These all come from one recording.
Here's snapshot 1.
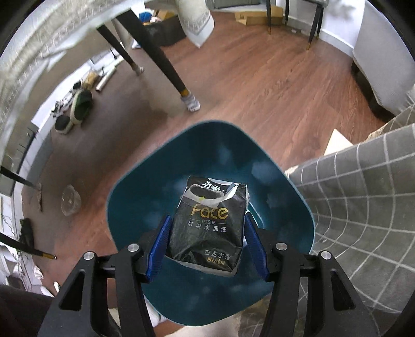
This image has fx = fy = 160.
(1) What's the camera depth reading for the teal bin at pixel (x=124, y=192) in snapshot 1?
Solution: 8.3 inches
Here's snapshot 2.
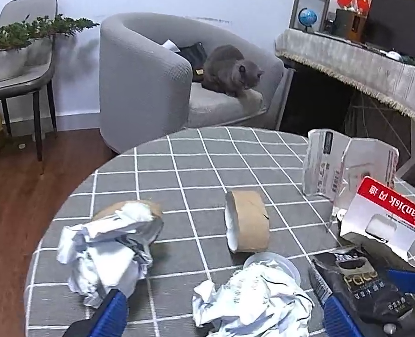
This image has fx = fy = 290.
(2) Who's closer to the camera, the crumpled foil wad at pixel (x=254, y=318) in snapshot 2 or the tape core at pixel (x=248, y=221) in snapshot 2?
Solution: The crumpled foil wad
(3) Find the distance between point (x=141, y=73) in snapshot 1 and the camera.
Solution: 29.4 inches
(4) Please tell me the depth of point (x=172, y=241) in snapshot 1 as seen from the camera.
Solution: 4.0 inches
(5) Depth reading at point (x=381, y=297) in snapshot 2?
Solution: 5.8 inches
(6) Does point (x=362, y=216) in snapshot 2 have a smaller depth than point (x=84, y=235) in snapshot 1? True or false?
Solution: True
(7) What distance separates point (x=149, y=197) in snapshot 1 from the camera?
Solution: 10.9 inches
